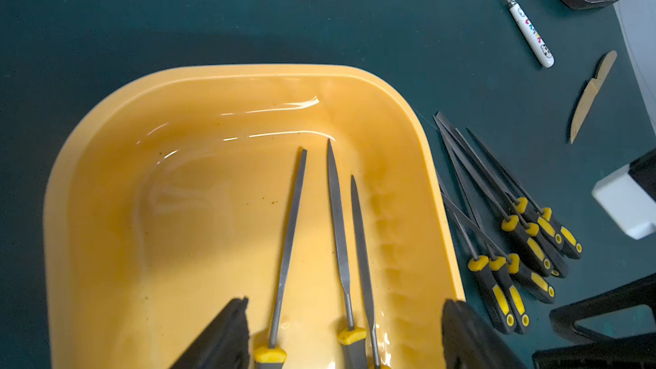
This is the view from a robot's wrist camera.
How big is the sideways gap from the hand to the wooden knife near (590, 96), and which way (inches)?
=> About 12.3 inches to the right.
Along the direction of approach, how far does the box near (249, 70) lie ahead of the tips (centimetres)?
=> 7.8 centimetres from the fingertips.
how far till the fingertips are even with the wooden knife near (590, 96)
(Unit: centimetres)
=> 31.8 centimetres from the fingertips.
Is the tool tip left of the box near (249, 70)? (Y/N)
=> N
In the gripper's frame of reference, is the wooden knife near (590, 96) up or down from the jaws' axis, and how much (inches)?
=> The gripper should go 1.4 inches down.
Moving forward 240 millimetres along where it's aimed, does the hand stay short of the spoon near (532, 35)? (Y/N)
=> Y
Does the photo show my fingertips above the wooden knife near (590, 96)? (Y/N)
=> N.
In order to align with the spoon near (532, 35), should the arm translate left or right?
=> I'm going with right.
